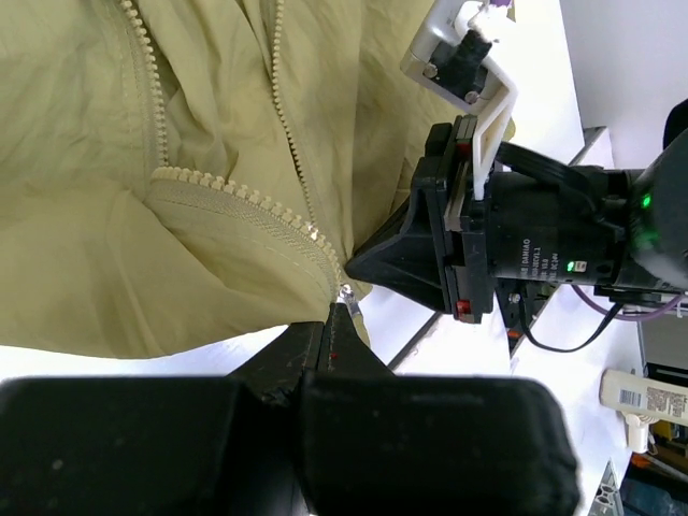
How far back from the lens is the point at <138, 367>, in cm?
About 21.0cm
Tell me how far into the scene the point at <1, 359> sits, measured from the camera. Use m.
About 0.174m
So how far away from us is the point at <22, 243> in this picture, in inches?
About 6.0in
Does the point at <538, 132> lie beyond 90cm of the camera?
No
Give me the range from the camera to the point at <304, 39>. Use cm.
About 25.0cm
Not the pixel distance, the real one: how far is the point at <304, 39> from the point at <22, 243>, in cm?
About 18.5cm
